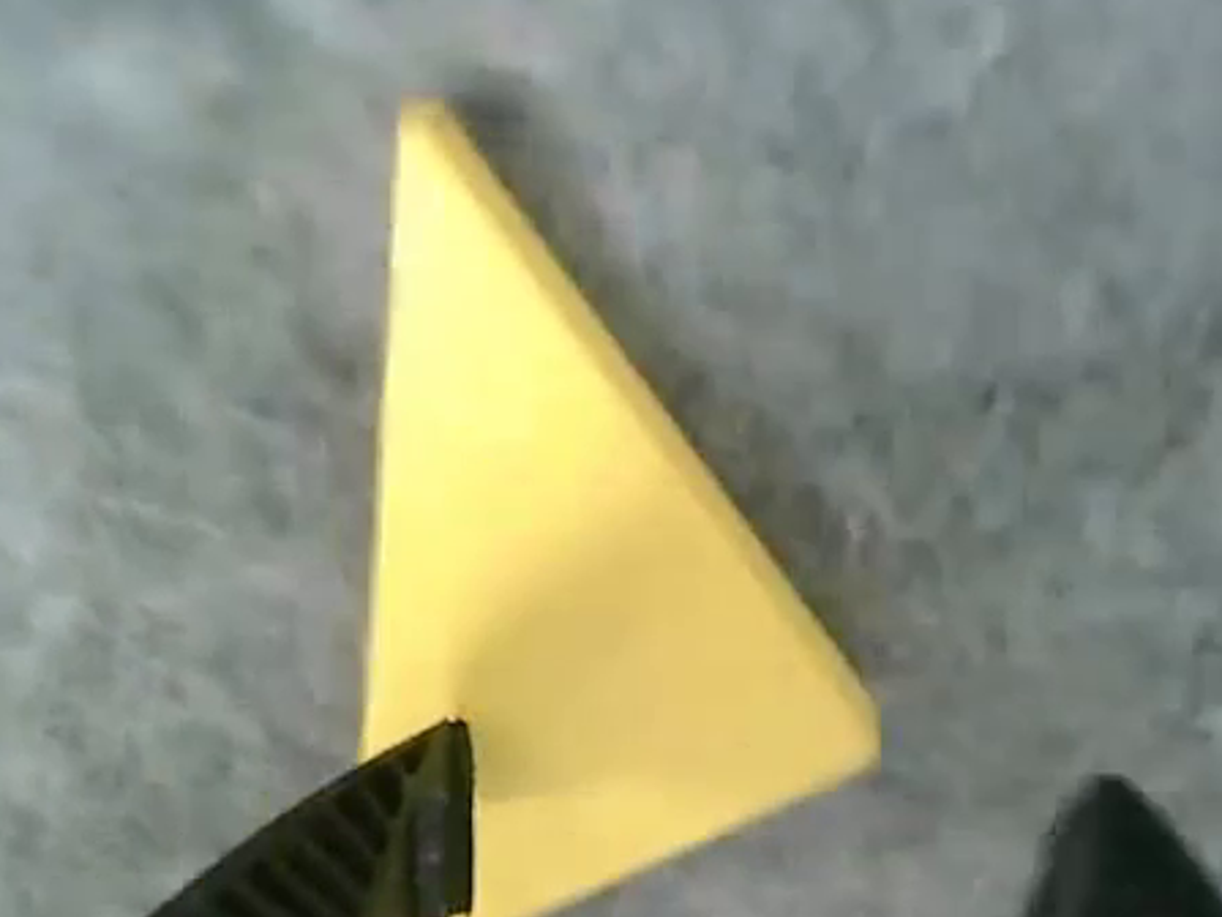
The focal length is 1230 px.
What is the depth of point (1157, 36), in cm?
9.2
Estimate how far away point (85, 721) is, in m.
0.138
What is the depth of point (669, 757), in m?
0.120
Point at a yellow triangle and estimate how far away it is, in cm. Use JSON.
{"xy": [576, 599], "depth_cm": 11.3}
